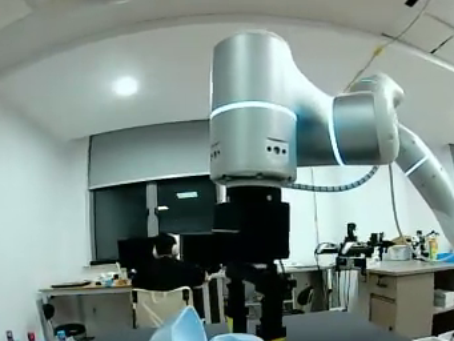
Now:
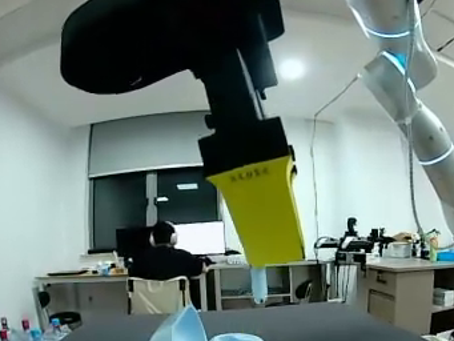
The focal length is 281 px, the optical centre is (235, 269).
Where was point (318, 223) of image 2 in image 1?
[318, 229]
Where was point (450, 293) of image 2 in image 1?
[451, 294]
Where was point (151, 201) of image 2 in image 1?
[151, 212]
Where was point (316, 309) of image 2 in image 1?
[317, 317]
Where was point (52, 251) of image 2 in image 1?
[55, 263]
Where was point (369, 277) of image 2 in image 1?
[370, 282]
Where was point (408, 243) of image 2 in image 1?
[407, 245]
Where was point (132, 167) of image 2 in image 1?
[132, 178]
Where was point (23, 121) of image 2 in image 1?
[22, 135]
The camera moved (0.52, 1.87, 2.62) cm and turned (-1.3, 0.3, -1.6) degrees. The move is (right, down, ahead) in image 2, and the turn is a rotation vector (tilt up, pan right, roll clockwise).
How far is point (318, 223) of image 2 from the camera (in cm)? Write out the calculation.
In image 1: (318, 229)
Lens distortion: small
With the camera's turn undone = (318, 229) rotated by (1.3, -0.3, 1.6) degrees = (318, 225)
Disparity in y = 225 − 223 = 2 px, too small to triangulate
Depth ≈ 280.5 cm
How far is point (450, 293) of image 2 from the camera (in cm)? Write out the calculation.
In image 1: (451, 294)
Lens distortion: too large to triangulate
Depth ≈ 169.2 cm
